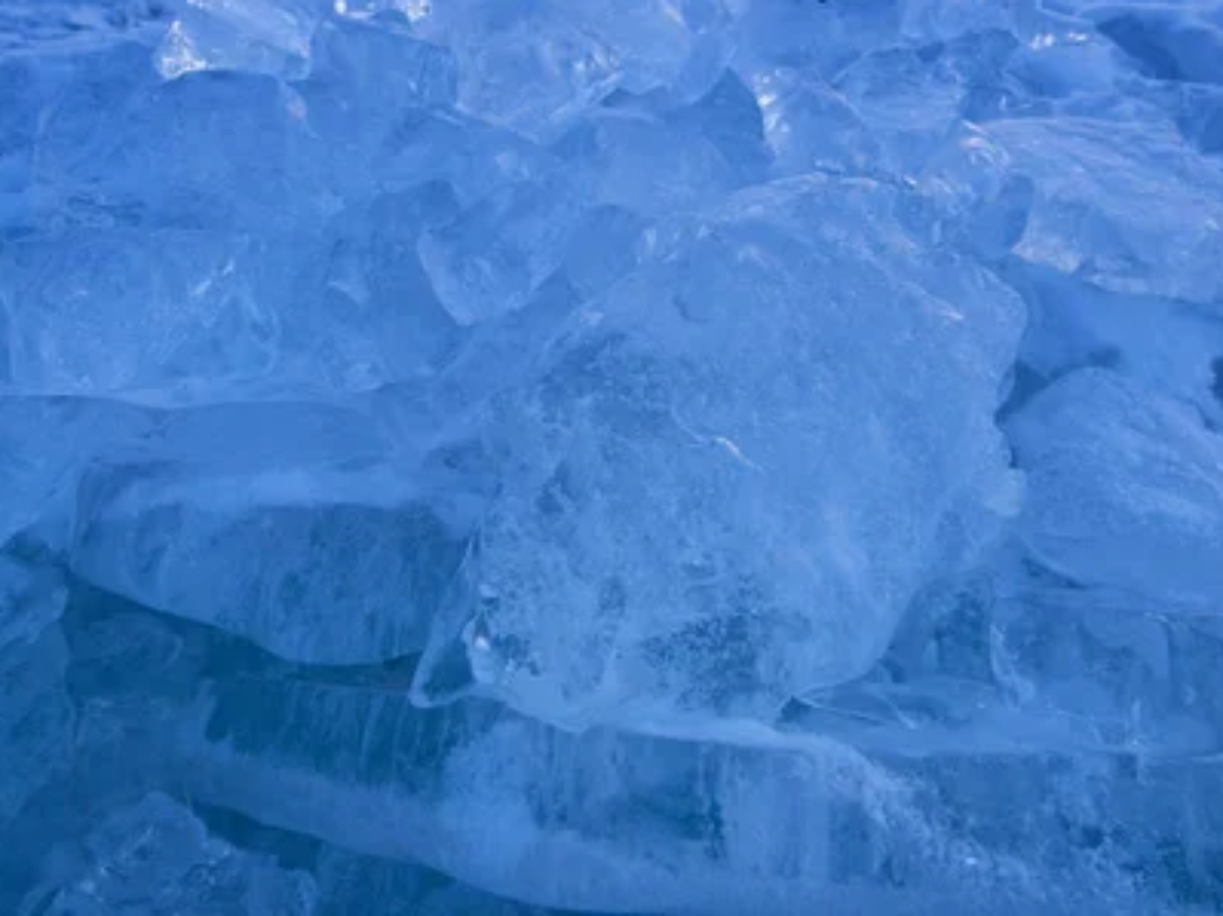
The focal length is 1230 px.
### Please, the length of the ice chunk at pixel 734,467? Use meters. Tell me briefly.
Somewhere around 0.550 m.

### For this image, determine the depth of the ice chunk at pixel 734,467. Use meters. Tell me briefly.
It's about 0.978 m away.

